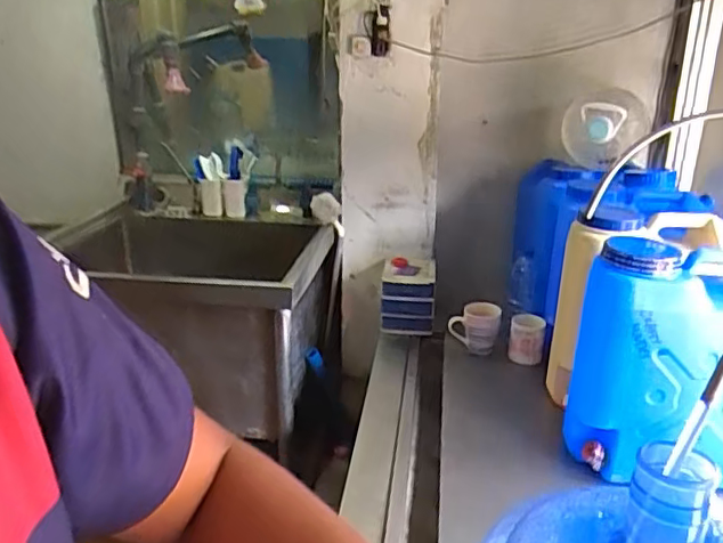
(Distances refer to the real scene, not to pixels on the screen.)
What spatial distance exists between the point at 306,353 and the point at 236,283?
14.72 inches

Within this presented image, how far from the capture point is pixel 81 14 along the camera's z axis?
71.76 inches

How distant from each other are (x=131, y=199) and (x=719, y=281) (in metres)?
1.516

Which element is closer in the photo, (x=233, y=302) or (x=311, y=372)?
(x=233, y=302)

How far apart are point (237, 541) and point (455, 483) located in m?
0.850

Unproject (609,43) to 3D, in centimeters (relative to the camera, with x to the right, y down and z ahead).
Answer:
(49.9, -45.8, 132.1)

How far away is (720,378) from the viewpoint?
1.410ft

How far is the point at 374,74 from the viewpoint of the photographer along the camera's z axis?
1574 mm

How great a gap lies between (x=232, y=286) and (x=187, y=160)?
65.2 cm

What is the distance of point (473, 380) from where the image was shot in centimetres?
151.4

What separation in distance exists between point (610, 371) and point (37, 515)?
994mm

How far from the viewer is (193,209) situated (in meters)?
1.876

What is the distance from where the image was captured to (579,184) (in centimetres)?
146.4

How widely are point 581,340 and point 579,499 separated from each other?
0.592 m

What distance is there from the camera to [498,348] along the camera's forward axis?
59.44 inches

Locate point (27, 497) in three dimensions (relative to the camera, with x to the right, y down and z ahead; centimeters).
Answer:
(-12.0, 8.1, 23.6)

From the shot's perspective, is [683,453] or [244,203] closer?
[683,453]

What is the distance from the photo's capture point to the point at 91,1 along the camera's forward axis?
71.57 inches

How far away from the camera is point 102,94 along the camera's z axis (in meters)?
1.877

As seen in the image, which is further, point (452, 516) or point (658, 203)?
point (658, 203)

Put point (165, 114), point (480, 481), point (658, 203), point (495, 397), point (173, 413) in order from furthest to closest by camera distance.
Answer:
point (165, 114)
point (495, 397)
point (658, 203)
point (480, 481)
point (173, 413)

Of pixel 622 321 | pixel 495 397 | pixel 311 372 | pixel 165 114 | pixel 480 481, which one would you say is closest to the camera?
pixel 622 321

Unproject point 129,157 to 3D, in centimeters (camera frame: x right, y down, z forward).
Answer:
(-66.6, -32.6, 188.5)
